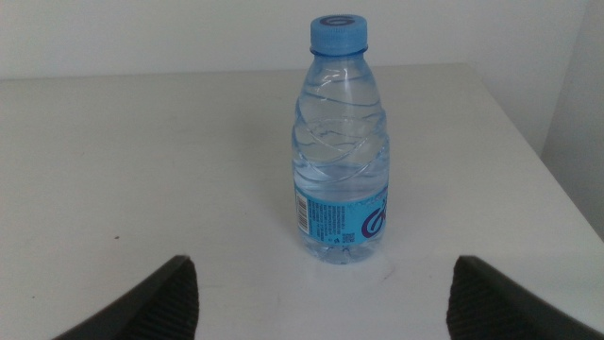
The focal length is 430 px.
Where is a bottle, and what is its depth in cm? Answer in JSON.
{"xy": [341, 144], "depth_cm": 25.2}
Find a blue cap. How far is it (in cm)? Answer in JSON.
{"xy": [338, 31], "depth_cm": 22.3}
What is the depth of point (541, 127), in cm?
66.1
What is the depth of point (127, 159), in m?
0.43
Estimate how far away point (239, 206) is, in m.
0.36
